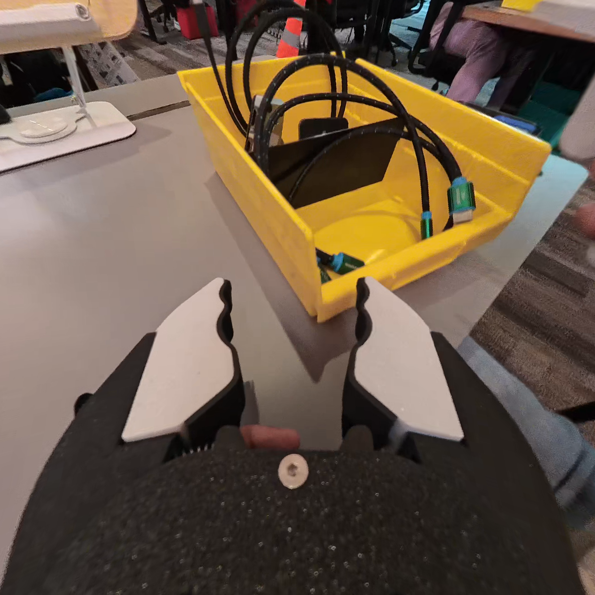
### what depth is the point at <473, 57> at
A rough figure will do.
About 132 cm.

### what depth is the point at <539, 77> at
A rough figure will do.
About 111 cm.

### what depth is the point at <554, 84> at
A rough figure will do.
About 154 cm.

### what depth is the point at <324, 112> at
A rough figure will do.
About 35 cm.

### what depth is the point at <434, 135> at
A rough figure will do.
About 23 cm.

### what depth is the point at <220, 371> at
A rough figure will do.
About 7 cm.

